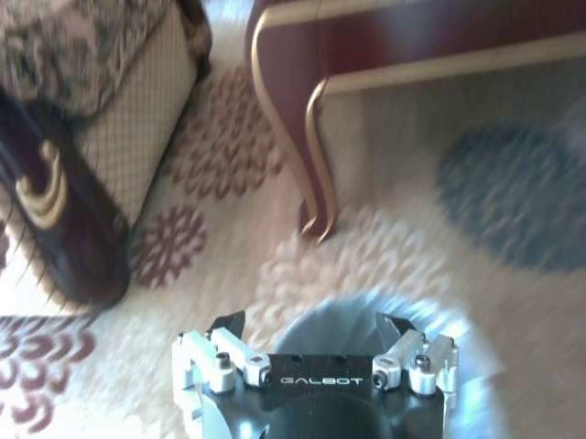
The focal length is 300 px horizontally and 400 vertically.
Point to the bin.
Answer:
(476,367)

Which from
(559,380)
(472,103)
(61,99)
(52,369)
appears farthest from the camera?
(472,103)

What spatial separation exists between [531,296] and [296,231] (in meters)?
0.478

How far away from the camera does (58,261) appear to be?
55.1cm

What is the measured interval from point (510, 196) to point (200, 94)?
1.028 metres

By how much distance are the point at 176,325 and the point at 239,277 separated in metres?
0.157

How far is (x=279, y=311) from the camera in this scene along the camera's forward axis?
2.037 ft

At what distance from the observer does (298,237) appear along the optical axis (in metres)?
0.713

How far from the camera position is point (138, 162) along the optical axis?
2.590 feet

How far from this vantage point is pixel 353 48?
0.439 metres

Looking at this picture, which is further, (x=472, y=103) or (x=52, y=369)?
(x=472, y=103)

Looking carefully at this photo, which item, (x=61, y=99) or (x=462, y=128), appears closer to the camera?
(x=61, y=99)

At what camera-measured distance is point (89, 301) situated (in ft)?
2.048

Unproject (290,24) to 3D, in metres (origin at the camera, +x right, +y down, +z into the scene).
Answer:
(-0.010, -0.213, 0.427)

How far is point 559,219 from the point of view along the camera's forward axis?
1.993ft

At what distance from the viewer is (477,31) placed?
1.351ft

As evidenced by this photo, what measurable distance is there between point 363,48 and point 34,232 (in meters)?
0.602

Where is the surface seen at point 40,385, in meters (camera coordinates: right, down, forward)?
(-0.552, 0.268, 0.629)
